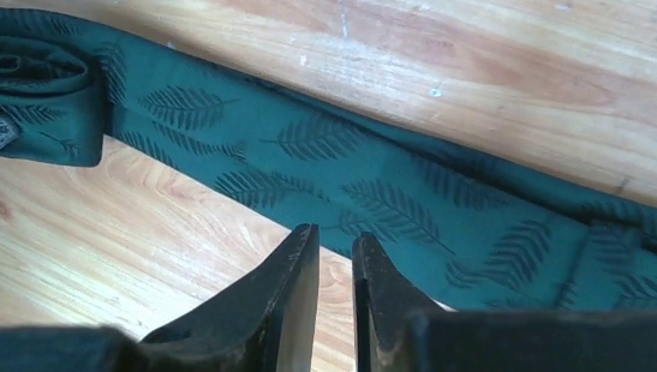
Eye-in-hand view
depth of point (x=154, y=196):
24 cm
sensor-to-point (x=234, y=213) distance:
22 cm
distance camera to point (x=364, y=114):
18 cm
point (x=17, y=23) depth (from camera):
19 cm
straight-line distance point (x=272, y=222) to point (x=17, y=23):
12 cm
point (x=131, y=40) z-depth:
19 cm
